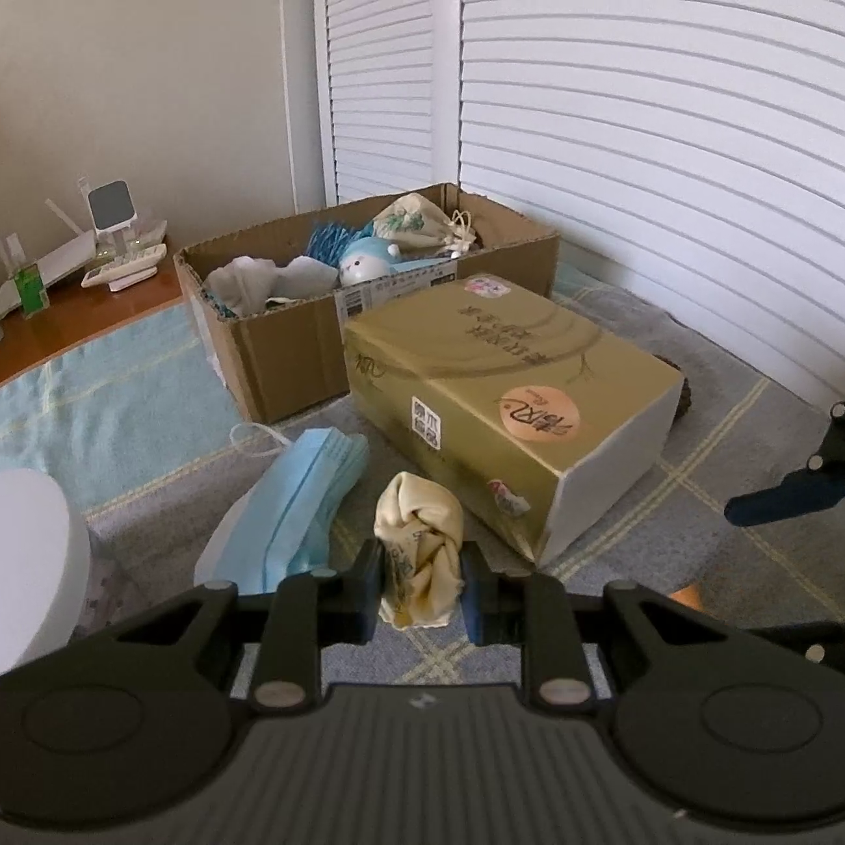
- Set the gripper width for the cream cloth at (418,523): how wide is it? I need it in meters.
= 0.022
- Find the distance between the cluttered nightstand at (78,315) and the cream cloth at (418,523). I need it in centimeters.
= 61.4
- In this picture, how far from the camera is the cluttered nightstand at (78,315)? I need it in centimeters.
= 51.5
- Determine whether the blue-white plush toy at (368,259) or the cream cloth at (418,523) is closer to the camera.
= cream cloth
